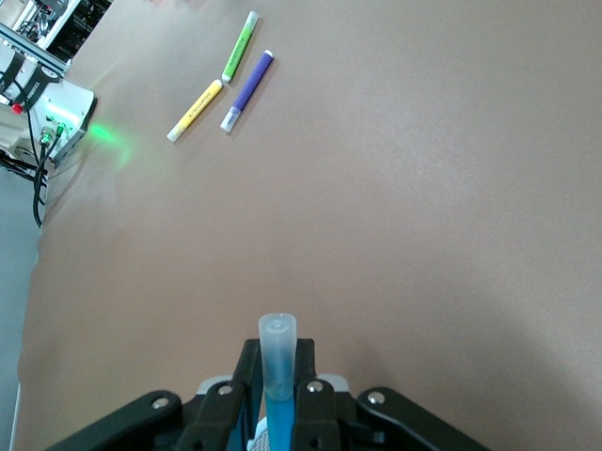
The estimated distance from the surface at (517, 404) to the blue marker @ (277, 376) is 160 millimeters.
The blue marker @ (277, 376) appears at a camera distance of 156 millimeters.
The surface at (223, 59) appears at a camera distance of 635 millimeters.
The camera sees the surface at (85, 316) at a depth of 591 millimeters.
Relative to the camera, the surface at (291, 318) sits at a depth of 160 millimeters.
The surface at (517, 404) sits 219 millimeters from the camera.
